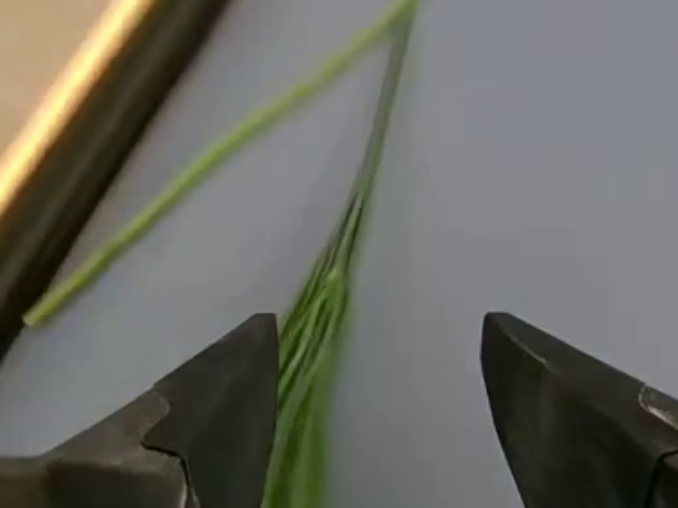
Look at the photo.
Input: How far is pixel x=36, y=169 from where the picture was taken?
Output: about 0.199 m
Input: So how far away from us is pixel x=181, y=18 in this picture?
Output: about 0.222 m
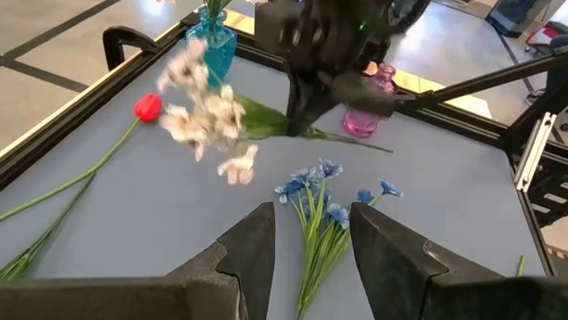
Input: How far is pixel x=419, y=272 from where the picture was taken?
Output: about 0.061 m
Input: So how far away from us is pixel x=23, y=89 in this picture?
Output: about 1.556 m
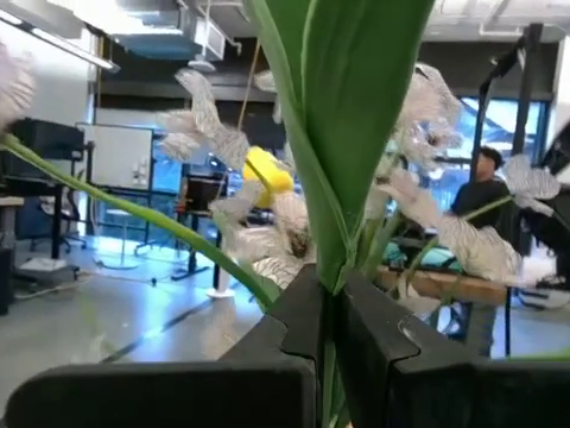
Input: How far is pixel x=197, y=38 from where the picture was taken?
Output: about 4.360 m
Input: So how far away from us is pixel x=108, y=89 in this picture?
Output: about 5.179 m
